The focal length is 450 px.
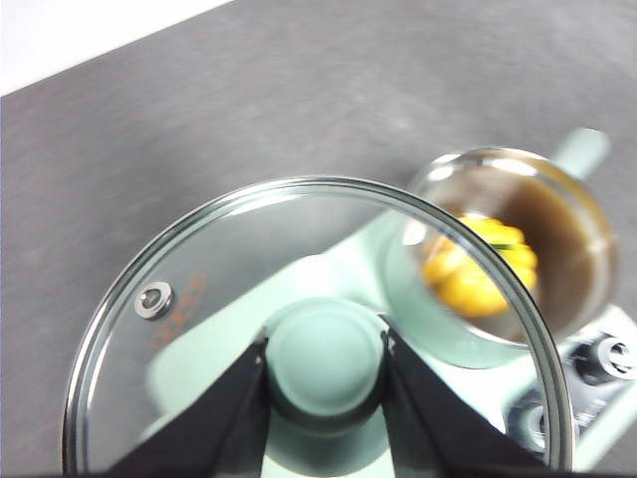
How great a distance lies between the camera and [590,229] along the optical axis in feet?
1.115

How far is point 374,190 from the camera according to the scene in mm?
176

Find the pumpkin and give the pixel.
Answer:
(480, 273)

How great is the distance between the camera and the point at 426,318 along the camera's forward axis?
32.2cm

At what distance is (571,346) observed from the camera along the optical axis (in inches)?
15.00

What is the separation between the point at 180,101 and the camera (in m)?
0.520

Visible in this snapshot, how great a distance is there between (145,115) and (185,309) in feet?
1.371

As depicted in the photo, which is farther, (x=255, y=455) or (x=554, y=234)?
(x=554, y=234)

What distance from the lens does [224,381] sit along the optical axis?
0.094 meters

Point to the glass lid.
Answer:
[199,299]

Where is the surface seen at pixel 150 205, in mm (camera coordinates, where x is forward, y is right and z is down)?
(461, -178, -34)

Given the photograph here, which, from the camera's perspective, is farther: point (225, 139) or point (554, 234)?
point (225, 139)

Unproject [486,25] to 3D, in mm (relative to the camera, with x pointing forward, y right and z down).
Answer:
(621, 219, -293)

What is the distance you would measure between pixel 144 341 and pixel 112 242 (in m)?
0.327

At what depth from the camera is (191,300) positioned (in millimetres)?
154

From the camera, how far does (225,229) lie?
0.164m

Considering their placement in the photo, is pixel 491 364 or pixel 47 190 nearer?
pixel 491 364

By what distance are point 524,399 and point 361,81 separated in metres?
0.395

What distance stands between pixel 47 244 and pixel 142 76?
22.4 centimetres
